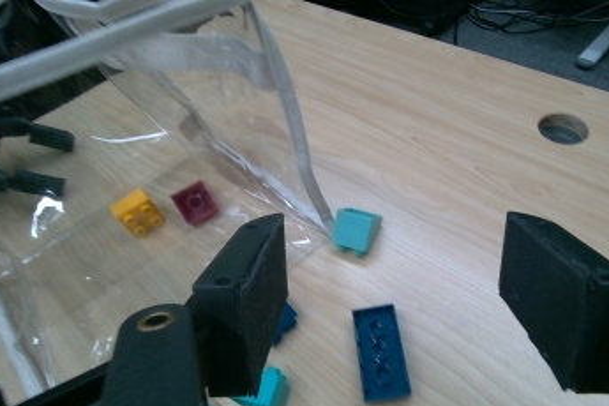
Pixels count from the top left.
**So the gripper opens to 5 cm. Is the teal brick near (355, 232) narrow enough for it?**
yep

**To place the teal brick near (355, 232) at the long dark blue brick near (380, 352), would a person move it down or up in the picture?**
down

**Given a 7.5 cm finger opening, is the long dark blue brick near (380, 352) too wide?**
nope

